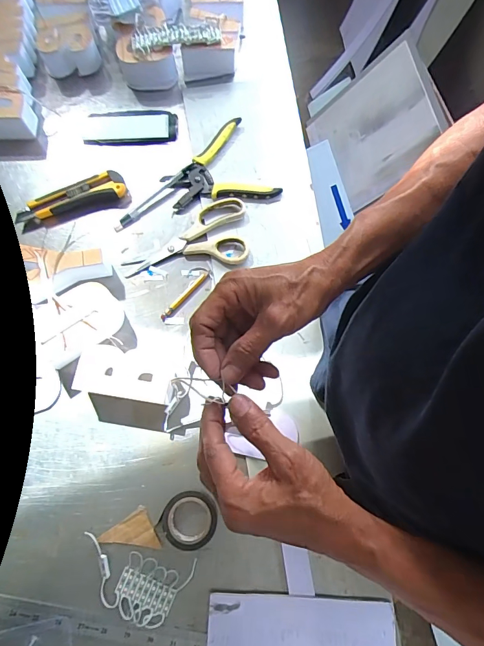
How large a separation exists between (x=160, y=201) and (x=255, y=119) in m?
0.209

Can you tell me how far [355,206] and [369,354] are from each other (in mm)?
1157

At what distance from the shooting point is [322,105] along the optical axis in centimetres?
152.7

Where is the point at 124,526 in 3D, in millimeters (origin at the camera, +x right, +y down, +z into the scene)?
(-136, 236, 439)

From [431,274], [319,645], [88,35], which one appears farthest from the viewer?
[88,35]

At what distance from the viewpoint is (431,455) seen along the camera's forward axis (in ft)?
0.827

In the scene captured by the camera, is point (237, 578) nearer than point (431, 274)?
No

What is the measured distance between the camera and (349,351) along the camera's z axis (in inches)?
13.22

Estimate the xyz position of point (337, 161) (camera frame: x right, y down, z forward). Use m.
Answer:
(0.349, -0.590, 1.384)

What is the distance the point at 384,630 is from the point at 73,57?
867mm

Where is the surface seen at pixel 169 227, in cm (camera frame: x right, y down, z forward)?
(-10.4, -13.8, 54.9)

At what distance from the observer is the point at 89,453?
462 millimetres

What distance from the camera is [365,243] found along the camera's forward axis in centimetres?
32.4

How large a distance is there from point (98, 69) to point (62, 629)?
77.2cm

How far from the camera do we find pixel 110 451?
1.517 feet

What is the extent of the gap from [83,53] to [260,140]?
0.300 meters

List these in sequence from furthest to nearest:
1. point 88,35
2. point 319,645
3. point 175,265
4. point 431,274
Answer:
point 88,35, point 175,265, point 319,645, point 431,274

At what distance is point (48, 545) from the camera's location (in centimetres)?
43.6

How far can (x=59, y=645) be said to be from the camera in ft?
1.328

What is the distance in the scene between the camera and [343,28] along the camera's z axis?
1711mm

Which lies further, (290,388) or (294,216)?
(294,216)

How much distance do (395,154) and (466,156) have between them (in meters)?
1.077

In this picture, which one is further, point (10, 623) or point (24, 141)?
point (24, 141)
